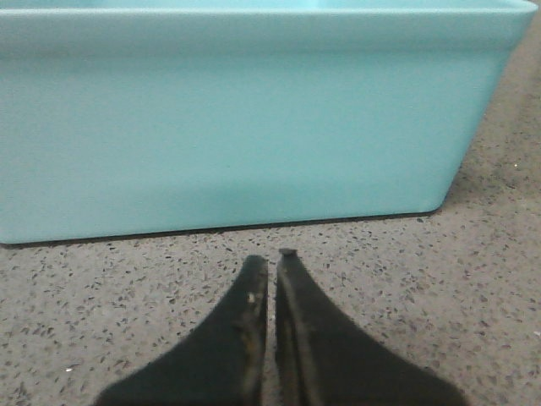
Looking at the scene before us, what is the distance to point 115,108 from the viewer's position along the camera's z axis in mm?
151

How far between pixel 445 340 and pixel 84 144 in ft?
0.512

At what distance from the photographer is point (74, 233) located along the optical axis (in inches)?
7.32

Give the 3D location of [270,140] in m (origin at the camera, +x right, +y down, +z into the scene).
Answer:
(0.000, -0.019, 0.171)

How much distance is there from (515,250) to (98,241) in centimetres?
19.8

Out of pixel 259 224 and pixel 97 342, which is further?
pixel 259 224

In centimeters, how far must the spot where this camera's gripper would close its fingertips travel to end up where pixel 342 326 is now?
4.4

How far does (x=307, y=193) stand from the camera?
7.60 inches

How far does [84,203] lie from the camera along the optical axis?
0.176m

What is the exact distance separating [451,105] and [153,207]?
0.440 feet

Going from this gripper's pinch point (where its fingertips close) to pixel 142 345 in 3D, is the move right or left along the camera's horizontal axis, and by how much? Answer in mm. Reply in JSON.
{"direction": "left", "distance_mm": 46}

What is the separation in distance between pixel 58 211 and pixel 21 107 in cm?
4.9

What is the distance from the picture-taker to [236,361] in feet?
0.203

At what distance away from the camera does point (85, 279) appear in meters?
0.176

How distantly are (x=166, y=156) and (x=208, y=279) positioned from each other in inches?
2.18

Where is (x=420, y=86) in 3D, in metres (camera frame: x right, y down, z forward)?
(0.059, -0.039, 0.166)

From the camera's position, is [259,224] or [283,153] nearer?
[283,153]

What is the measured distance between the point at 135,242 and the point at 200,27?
4.11 inches

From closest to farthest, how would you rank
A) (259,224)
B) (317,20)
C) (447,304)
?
(317,20) → (447,304) → (259,224)

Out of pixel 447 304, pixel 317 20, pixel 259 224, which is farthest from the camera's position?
pixel 259 224

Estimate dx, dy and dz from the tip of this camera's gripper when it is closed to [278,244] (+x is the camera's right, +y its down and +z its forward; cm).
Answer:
(0.4, -0.5, 8.2)

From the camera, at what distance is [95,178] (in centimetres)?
16.8

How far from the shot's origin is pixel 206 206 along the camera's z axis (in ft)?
0.618

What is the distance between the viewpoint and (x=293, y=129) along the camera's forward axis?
169 millimetres

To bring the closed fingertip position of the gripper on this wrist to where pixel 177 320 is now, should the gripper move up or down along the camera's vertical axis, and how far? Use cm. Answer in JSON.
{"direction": "down", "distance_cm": 1.9}

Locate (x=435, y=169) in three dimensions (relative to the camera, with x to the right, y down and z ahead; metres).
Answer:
(0.077, -0.008, 0.196)

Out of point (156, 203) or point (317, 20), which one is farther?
point (156, 203)
